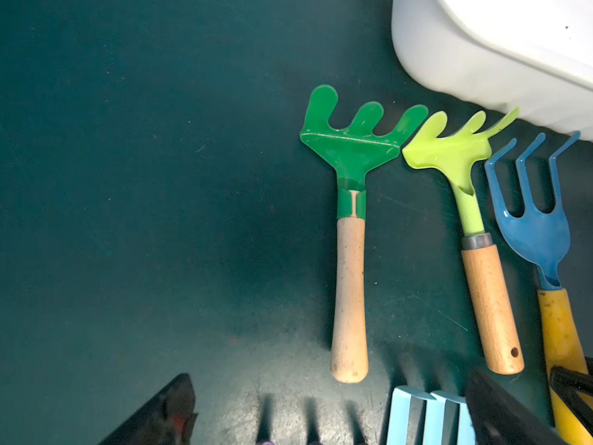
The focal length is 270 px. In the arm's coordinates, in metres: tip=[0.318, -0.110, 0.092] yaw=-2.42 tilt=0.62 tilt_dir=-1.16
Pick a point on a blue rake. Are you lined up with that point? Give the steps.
Blue rake: at (537, 235)
Going straight down, the gripper lands at: (303, 310)
Error right in the image: about 0.176 m
Error up in the image: about 0.046 m
Image right, in the arm's axes = (cos(yaw), sin(yaw)) = (cos(-2.42), sin(-2.42)) = (-0.751, -0.661)
Image up, in the arm's axes = (-sin(yaw), cos(yaw)) = (0.661, -0.751)
Move = error right * image right + error up * image up = 0.176 * (-0.751, -0.661) + 0.046 * (0.661, -0.751) = (-0.102, -0.151) m
Goal = tip + move = (0.318, -0.110) + (-0.102, -0.151) = (0.216, -0.261) m
Length of the move = sqrt((-0.102)^2 + (-0.151)^2) = 0.182 m
Lined up (within 0.02 m)? 0.182 >= 0.02, so no
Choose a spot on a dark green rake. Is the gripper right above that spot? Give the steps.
Dark green rake: at (350, 286)
Going straight down, the gripper lands at: (303, 310)
Error right in the image: about 0.025 m
Error up in the image: about 0.016 m
Image right, in the arm's axes = (cos(yaw), sin(yaw)) = (cos(-2.42), sin(-2.42)) = (-0.751, -0.661)
Image up, in the arm's axes = (-sin(yaw), cos(yaw)) = (0.661, -0.751)
Move = error right * image right + error up * image up = 0.025 * (-0.751, -0.661) + 0.016 * (0.661, -0.751) = (-0.008, -0.029) m
Goal = tip + move = (0.318, -0.110) + (-0.008, -0.029) = (0.310, -0.139) m
Length of the move = sqrt((-0.008)^2 + (-0.029)^2) = 0.030 m
Lined up (within 0.02 m)? 0.030 >= 0.02, so no
